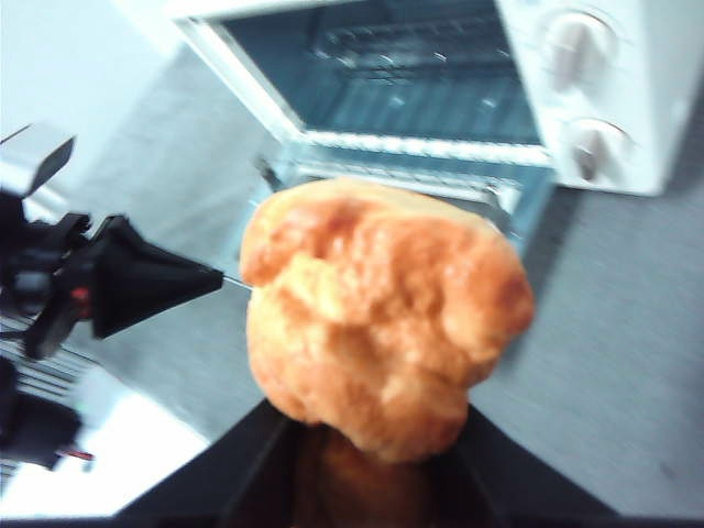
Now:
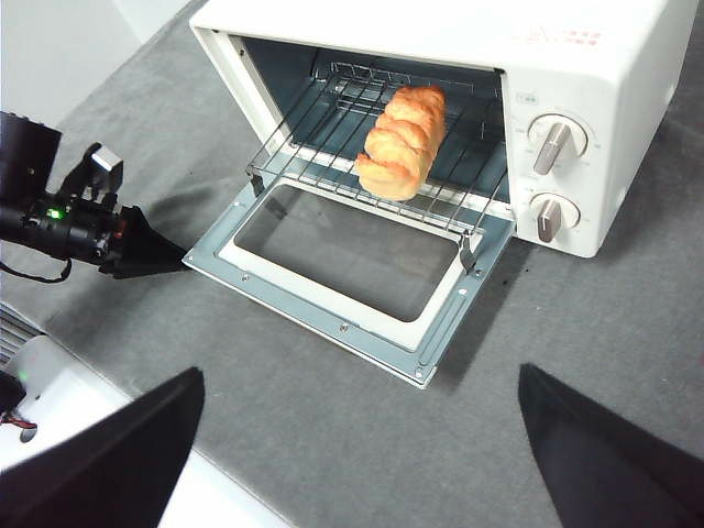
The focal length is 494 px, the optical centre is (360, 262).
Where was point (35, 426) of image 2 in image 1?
[92, 457]
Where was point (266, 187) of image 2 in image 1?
[283, 180]
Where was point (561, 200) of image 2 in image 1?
[601, 126]
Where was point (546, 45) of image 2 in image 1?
out of view
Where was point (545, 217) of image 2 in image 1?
[584, 150]
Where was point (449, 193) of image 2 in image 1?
[471, 149]
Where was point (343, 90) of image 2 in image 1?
[352, 63]
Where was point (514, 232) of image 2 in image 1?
[555, 180]
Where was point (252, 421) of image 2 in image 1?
hidden
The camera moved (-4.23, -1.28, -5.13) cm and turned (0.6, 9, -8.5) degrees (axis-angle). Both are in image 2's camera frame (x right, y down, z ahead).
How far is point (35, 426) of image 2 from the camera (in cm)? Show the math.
In image 1: (92, 457)
Lens distortion: small
Corrected for the turn = (92, 457) rotated by (-0.6, -9, 8.5) degrees = (-51, 433)
Disparity in x = -51 − 35 = -86 px
Pixels from centre = -51 − 360 = -411 px
Depth = (focal length × move right − pixels from centre × move ahead) / disparity = (494 × (-4.23) − (-411) × (-5.13)) / (-86) = (-2089.62 − 2108.43) / (-86) = -4198.05 / (-86) = 48.8 cm
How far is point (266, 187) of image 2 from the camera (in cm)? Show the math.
In image 1: (283, 180)
Lens distortion: small
Corrected for the turn = (283, 180) rotated by (-0.6, -9, 8.5) degrees = (215, 166)
Disparity in x = 215 − 266 = -51 px
Pixels from centre = 215 − 360 = -145 px
Depth = (focal length × move right − pixels from centre × move ahead) / disparity = (494 × (-4.23) − (-145) × (-5.13)) / (-51) = (-2089.62 − 743.85) / (-51) = -2833.47 / (-51) = 55.6 cm
